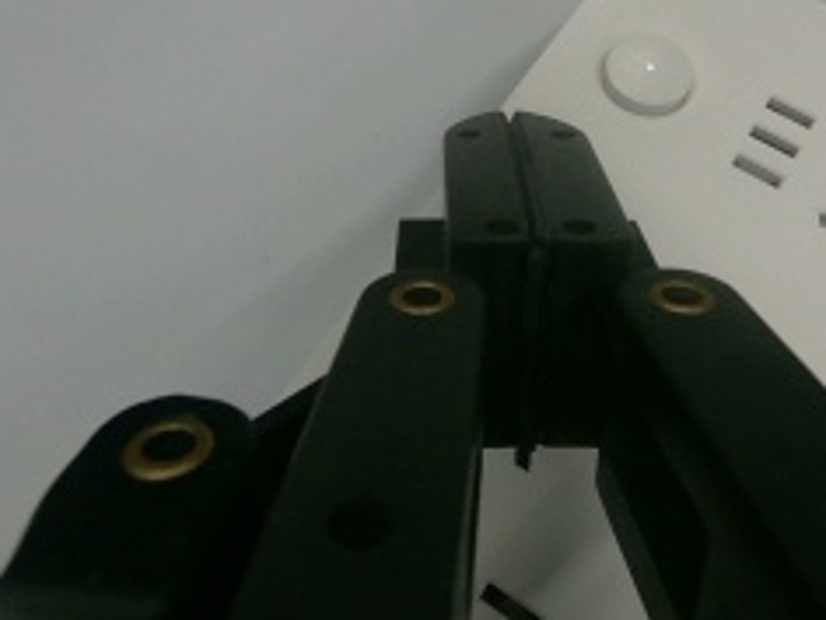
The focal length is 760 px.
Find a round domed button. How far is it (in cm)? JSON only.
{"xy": [649, 71], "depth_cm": 12.2}
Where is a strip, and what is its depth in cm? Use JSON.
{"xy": [799, 201], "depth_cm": 11.4}
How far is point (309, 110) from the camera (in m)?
0.16
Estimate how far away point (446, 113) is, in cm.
15.7
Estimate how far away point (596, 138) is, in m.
0.12
